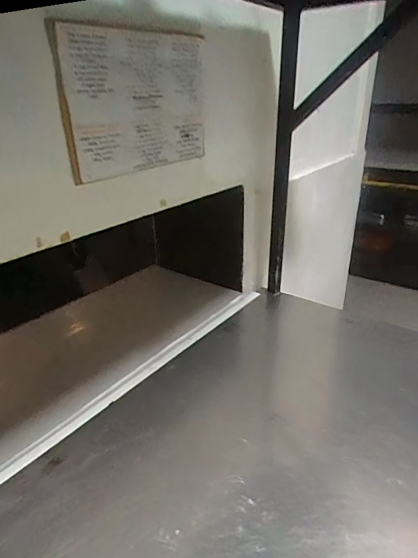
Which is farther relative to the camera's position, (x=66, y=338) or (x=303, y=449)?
(x=66, y=338)

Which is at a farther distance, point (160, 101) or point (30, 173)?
point (160, 101)

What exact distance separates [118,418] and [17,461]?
14.4cm

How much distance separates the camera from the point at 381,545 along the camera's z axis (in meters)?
0.42

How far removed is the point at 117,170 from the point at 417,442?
575mm

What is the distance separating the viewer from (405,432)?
0.57m

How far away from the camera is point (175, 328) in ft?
3.22

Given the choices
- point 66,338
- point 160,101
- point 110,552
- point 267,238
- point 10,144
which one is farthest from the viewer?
point 267,238

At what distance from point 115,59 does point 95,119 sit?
3.42 inches

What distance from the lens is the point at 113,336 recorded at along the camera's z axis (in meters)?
0.92

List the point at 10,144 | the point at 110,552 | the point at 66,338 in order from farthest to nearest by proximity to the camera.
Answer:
the point at 66,338 > the point at 10,144 > the point at 110,552

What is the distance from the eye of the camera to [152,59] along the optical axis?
0.59 metres

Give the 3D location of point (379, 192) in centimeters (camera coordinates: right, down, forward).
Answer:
(111.7, -56.6, 260.0)

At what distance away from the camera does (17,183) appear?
504 millimetres

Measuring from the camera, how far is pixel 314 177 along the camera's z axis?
111.5 cm

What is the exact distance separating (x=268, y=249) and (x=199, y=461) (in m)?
0.56

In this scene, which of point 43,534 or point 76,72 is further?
point 76,72

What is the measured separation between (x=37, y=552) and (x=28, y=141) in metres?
0.47

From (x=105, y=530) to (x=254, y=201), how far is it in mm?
699

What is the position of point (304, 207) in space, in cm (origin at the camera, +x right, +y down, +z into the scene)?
(29.7, -22.1, 123.2)

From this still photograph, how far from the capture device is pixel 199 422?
1.907 ft

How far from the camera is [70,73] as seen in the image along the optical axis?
486 mm

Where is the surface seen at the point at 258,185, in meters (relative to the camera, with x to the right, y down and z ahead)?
(0.113, -0.214, 0.905)
